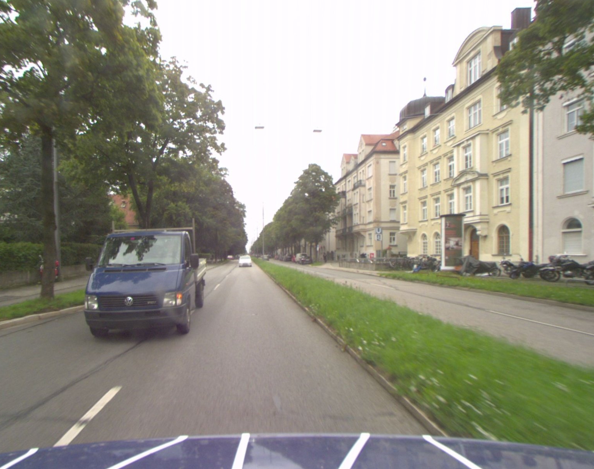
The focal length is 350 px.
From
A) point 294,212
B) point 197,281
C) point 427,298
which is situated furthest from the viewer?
point 294,212

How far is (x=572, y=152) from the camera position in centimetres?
2431

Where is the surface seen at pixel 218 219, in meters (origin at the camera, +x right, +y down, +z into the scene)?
(-13.53, -2.49, 57.79)

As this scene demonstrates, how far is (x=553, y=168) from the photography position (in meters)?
25.6

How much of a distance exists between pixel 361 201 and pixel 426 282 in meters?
41.2

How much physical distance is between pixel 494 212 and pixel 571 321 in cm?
2296

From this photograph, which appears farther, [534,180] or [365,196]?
[365,196]

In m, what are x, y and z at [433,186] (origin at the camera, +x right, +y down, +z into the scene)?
(13.72, -4.83, 39.91)

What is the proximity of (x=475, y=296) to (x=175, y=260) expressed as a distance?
12296mm

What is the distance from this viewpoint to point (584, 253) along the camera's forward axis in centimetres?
2309

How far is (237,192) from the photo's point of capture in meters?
76.3

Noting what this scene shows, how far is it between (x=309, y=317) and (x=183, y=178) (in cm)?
1466

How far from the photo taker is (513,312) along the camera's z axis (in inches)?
428

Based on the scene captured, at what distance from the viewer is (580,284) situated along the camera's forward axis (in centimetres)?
1849

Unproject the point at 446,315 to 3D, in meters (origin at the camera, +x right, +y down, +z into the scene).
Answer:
(3.87, 2.20, 10.06)

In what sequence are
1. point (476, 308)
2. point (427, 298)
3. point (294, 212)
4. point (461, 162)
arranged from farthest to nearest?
point (294, 212) → point (461, 162) → point (427, 298) → point (476, 308)

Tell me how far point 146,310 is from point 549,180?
1091 inches

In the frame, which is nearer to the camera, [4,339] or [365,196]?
[4,339]

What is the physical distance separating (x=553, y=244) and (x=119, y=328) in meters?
27.3

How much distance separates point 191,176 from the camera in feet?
75.0

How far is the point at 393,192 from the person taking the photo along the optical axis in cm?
5702

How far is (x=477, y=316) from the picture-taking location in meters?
10.0

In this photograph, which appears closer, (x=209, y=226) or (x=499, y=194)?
(x=499, y=194)
